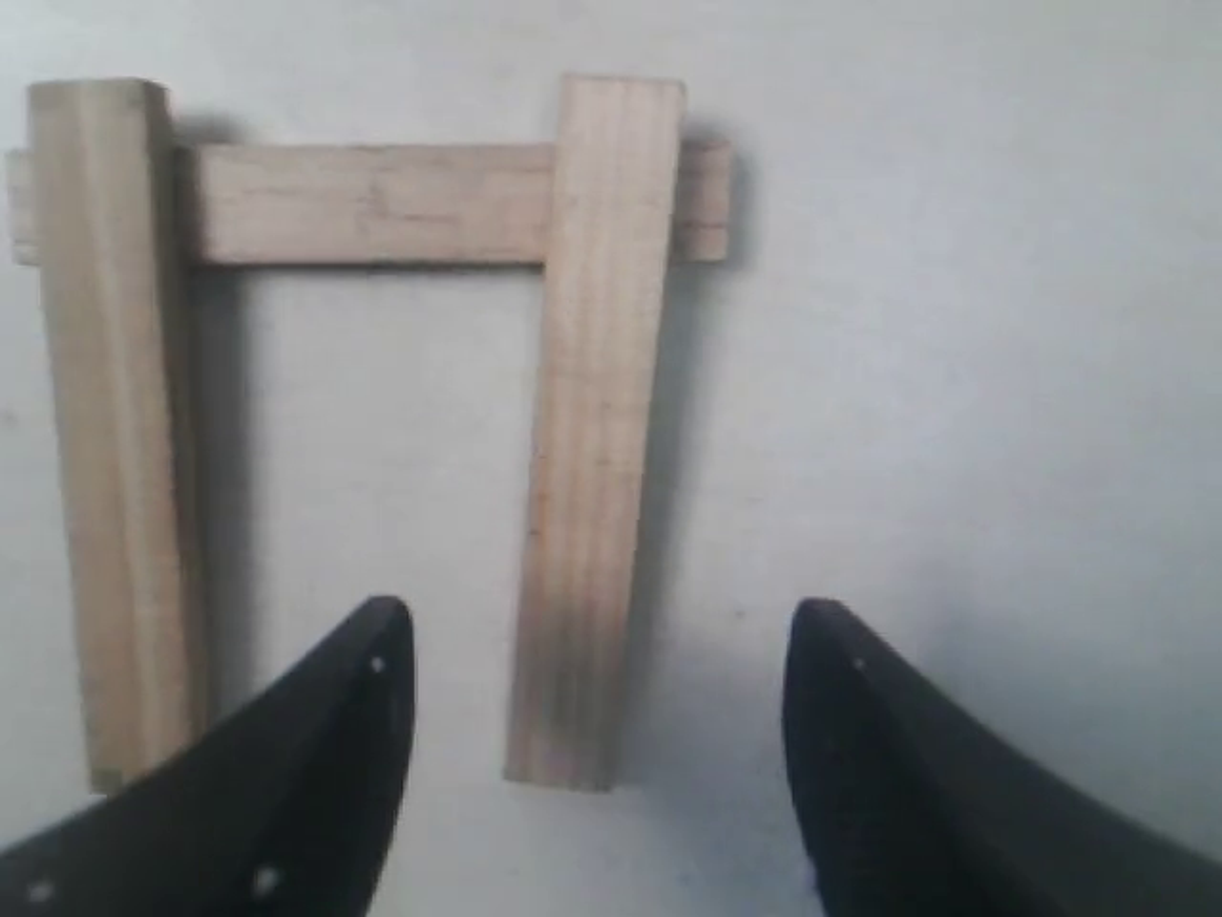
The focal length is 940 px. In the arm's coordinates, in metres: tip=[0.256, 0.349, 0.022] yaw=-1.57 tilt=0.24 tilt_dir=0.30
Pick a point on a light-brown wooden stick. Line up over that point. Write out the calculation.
Light-brown wooden stick: pixel (100, 134)
Spot straight below the gripper: (609, 636)
Error right in the picture ≈ -0.068 m
Error up in the picture ≈ 0.067 m
Picture right, in the arm's axes = (cos(yaw), sin(yaw)) = (cos(-1.57), sin(-1.57)) = (0.001, -1.000)
Picture up, in the arm's axes = (-sin(yaw), cos(yaw)) = (1.000, 0.001)
Move = error right × picture right + error up × picture up = -0.068 × (0.001, -1.000) + 0.067 × (1.000, 0.001) = (0.067, 0.068) m
Target = tip + move = (0.256, 0.349) + (0.067, 0.068) = (0.323, 0.417) m
Distance to move = √(0.067² + 0.068²) = 0.095 m
Lined up already (within 0.02 m)? 0.095 ≥ 0.02, so no
